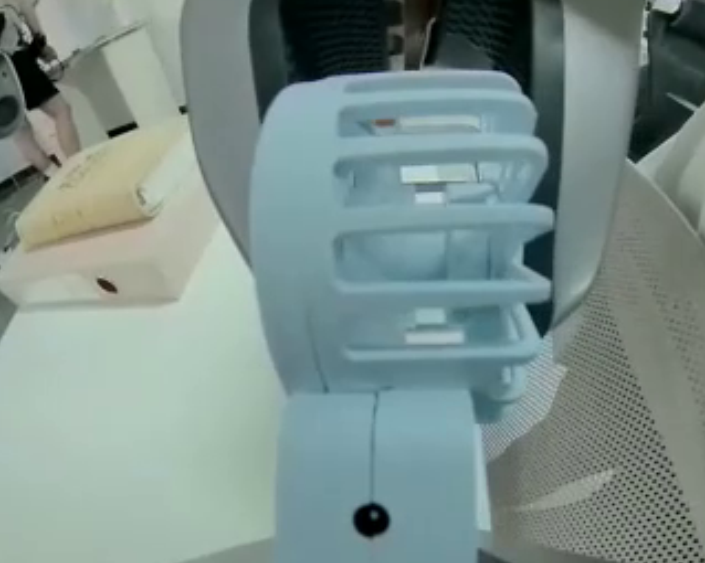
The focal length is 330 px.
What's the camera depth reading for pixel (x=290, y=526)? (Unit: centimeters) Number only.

5.7

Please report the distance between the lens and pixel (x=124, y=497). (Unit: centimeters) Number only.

20.2

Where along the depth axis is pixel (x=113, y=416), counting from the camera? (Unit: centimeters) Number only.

25.2

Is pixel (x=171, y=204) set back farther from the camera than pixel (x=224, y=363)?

yes

